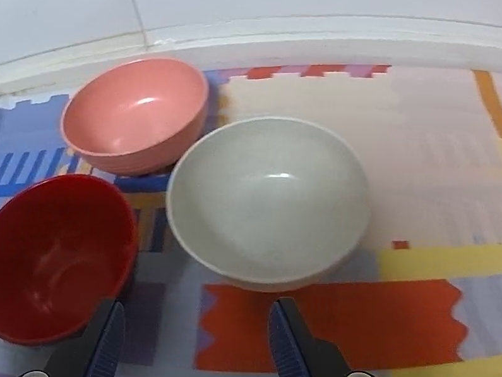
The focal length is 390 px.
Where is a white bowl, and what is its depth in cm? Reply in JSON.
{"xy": [269, 198], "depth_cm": 29.0}
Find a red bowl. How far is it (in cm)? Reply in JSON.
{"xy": [58, 250], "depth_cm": 27.2}
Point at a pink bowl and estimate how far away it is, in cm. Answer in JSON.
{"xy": [132, 121], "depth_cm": 35.5}
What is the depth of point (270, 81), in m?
0.362
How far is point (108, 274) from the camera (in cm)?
26.2
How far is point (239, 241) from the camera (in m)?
0.274
